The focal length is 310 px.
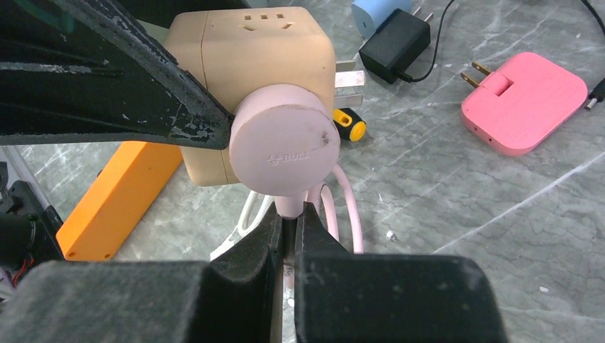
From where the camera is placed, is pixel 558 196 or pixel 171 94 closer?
pixel 171 94

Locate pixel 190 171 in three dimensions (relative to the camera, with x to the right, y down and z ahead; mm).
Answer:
(-44, 0, 115)

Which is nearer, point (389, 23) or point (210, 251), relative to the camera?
point (389, 23)

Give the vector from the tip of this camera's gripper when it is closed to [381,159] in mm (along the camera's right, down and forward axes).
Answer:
(65, -27, 103)

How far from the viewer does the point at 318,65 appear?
0.331 feet

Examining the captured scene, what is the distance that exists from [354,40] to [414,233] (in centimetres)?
18.6

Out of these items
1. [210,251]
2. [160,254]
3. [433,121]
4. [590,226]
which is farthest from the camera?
[160,254]

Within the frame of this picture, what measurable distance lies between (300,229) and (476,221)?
6.37 inches

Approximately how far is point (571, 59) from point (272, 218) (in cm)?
24.7

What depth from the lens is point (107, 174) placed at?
30.0 centimetres

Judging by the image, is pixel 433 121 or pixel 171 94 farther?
pixel 433 121

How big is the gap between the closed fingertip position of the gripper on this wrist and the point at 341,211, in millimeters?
110

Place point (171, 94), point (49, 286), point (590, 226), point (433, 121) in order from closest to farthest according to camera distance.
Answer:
point (49, 286) → point (171, 94) → point (590, 226) → point (433, 121)

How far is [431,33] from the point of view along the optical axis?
267 mm

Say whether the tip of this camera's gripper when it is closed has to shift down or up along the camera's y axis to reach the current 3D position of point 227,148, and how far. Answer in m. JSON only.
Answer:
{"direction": "up", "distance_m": 0.027}

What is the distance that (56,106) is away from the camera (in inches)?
3.41

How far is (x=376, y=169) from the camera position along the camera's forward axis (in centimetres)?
25.2

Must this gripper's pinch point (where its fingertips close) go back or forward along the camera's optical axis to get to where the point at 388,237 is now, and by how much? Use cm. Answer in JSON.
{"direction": "forward", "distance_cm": 8.4}

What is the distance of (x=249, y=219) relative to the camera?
284 mm

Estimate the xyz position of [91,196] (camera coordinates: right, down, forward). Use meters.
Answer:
(-0.211, 0.025, 0.299)

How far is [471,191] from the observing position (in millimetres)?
221

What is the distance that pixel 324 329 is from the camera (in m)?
0.030

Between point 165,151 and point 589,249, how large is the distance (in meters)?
0.345

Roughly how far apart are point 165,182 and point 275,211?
0.247 metres

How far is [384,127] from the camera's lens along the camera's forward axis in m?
0.259

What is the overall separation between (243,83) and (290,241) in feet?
0.170

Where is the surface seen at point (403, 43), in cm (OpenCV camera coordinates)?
(7.6, -10.0, 24.5)
